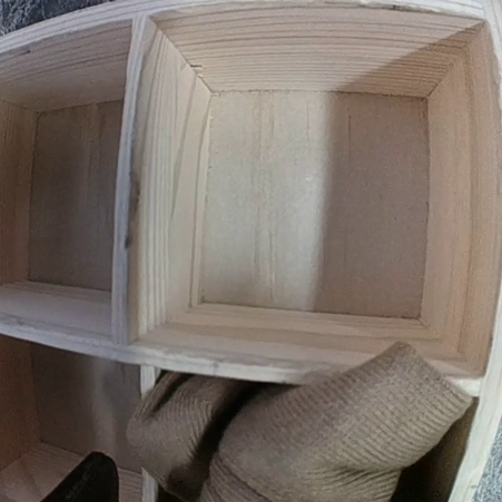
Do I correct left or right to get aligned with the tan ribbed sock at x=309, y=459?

Right.

